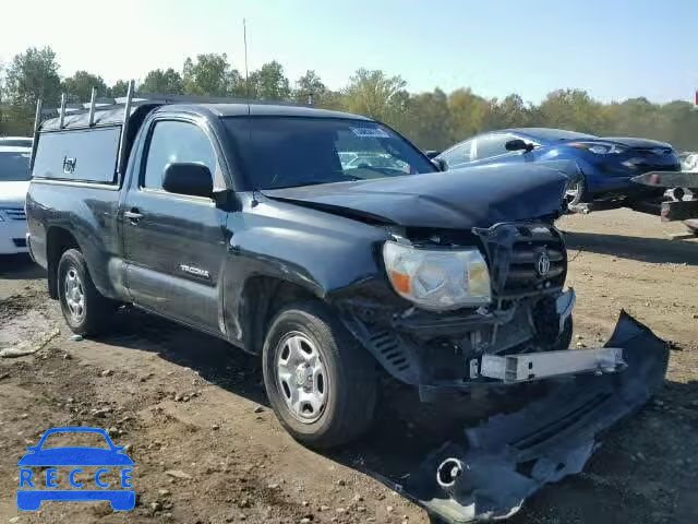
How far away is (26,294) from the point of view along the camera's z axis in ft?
26.9

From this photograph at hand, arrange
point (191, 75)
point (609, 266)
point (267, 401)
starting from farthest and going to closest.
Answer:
point (191, 75) > point (609, 266) > point (267, 401)

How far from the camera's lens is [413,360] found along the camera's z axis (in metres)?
3.35

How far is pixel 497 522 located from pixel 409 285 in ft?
3.69

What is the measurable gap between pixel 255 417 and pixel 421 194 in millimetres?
1783

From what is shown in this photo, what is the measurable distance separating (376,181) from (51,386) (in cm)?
278

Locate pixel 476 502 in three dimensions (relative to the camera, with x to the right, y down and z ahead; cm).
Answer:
(53, 100, 290)

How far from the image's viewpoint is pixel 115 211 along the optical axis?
17.6 ft

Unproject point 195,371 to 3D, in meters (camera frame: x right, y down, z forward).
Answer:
(-1.16, 0.83, 5.26)

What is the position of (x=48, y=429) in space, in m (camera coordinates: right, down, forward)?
(-1.82, 1.01, 4.22)

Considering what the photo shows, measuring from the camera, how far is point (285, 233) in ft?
12.5

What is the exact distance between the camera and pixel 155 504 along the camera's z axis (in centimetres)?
331

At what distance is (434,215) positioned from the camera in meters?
3.44

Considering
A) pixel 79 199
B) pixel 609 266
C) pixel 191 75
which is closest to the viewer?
pixel 79 199

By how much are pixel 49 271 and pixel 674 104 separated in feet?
111

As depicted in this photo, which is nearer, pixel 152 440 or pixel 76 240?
pixel 152 440

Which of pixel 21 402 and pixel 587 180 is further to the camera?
pixel 587 180

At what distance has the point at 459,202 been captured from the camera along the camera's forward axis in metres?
3.58

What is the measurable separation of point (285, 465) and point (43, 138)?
4.84m

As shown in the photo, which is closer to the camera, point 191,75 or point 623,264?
point 623,264

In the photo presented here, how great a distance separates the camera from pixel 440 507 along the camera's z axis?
2986 mm

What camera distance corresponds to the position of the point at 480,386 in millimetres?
3348

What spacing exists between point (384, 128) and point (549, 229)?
80.5 inches
